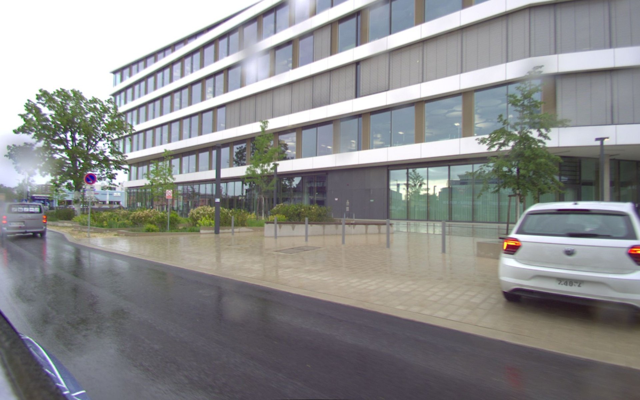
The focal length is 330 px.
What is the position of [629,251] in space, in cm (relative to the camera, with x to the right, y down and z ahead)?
(345, 56, 364)

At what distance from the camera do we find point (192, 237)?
17074mm

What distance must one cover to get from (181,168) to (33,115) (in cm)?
1819

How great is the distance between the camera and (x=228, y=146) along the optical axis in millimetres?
42092

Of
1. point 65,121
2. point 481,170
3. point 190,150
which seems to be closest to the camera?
point 481,170

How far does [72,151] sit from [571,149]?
1876 inches

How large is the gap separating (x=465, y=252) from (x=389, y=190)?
58.7ft

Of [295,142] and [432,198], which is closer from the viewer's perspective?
[432,198]

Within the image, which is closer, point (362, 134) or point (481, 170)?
point (481, 170)

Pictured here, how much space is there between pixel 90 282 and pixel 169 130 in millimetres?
35784

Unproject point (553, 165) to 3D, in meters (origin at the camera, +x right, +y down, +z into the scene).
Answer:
(9.82, -1.34, 13.70)

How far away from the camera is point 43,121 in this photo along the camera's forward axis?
37.6 metres

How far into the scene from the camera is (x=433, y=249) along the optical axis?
411 inches

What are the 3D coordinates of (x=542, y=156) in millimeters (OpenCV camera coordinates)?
(8990, -1621, 13164)

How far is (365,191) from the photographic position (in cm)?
2882

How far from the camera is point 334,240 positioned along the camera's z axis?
15.2 m

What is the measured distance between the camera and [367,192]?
28658mm

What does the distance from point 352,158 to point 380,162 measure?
2733mm

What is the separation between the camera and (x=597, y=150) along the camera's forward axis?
65.2ft

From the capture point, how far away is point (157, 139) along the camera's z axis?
5180 centimetres

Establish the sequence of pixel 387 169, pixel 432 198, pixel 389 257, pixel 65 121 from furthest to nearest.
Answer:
1. pixel 65 121
2. pixel 387 169
3. pixel 432 198
4. pixel 389 257

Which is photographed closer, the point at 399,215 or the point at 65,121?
the point at 65,121

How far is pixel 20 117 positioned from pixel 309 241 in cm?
3844
